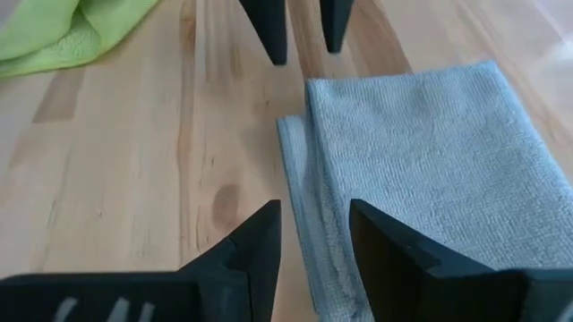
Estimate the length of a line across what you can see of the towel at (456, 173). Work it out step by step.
Real size ≈ 16.2 cm
Edges: (295, 210), (549, 153)
Apparent size = sqrt((549 - 295)^2 + (210 - 153)^2) = 260 px
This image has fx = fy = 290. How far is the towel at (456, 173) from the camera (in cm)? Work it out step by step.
Distance from the camera = focal length * real size / apparent size = 290 * 16.2 / 260 = 18.1 cm
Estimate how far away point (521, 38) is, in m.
0.246
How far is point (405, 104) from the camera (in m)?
0.206
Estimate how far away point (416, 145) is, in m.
0.190
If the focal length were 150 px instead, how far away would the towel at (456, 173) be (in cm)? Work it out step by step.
Distance from the camera = focal length * real size / apparent size = 150 * 16.2 / 260 = 9.3 cm
